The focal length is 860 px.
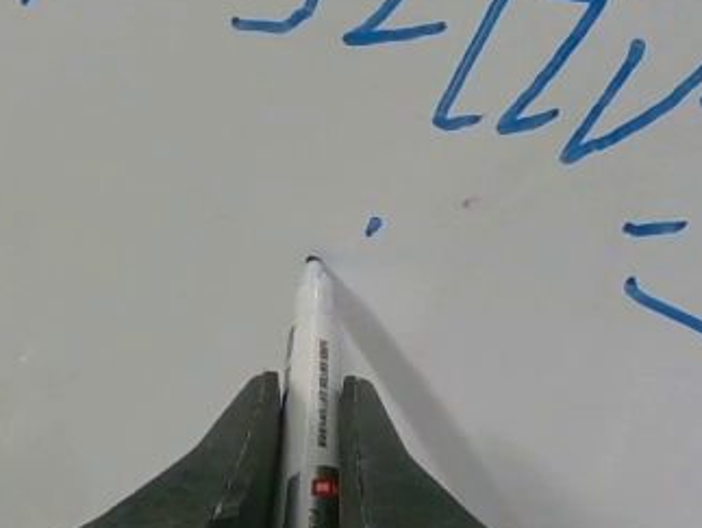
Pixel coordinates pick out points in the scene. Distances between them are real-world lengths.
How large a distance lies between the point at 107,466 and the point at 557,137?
0.496ft

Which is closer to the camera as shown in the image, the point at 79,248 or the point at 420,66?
the point at 420,66

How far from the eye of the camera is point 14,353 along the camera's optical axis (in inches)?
9.26

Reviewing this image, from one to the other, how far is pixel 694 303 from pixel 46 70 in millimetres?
152

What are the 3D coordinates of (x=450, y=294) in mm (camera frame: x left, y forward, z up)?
(-21, 185, -7)

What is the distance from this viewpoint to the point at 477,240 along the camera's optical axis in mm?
179

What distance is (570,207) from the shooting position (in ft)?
0.559

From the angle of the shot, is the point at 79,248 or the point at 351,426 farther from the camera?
the point at 79,248

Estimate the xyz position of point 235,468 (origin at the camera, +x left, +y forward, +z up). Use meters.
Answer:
(0.014, 0.104, -0.025)

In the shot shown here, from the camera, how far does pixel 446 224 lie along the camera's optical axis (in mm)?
180

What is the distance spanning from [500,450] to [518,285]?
40mm

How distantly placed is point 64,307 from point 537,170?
127 millimetres

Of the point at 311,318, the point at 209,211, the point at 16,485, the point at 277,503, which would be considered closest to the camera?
the point at 277,503

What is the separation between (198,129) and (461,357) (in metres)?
0.077

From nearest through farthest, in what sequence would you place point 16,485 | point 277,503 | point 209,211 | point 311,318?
point 277,503
point 311,318
point 209,211
point 16,485

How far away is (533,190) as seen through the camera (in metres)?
0.172

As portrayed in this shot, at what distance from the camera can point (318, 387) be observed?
0.458 feet

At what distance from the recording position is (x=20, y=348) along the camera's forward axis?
23.4cm

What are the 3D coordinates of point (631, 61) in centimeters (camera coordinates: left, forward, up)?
(-5.1, 15.8, 3.7)

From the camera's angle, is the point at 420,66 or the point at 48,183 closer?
the point at 420,66

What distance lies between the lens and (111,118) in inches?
7.86

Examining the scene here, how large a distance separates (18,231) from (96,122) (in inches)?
1.60

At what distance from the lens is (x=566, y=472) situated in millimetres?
189
